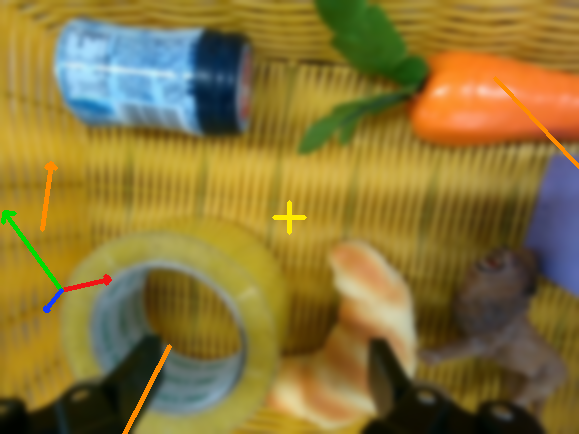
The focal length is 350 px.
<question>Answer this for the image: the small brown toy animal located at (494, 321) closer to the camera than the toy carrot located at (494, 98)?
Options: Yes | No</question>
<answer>No</answer>
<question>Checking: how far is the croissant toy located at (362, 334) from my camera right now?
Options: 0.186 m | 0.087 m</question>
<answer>0.186 m</answer>
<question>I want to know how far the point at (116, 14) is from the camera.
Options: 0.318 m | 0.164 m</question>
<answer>0.164 m</answer>
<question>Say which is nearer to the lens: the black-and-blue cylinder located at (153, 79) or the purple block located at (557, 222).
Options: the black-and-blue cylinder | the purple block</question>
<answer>the black-and-blue cylinder</answer>
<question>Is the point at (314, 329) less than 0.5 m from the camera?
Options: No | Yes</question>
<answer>Yes</answer>
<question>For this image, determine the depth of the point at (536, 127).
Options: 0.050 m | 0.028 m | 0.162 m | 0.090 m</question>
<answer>0.162 m</answer>
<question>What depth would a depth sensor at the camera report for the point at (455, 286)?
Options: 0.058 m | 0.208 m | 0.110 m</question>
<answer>0.208 m</answer>
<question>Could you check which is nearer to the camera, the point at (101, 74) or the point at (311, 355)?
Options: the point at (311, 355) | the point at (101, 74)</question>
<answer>the point at (101, 74)</answer>
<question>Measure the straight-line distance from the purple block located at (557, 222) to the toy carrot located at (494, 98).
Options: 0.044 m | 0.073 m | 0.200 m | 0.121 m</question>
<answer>0.073 m</answer>
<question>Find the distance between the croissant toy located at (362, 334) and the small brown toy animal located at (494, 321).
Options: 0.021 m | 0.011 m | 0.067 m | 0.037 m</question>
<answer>0.067 m</answer>
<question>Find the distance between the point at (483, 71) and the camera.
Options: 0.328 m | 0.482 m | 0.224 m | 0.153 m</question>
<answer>0.153 m</answer>
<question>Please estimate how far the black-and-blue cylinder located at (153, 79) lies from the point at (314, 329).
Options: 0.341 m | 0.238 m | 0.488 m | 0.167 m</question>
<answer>0.167 m</answer>
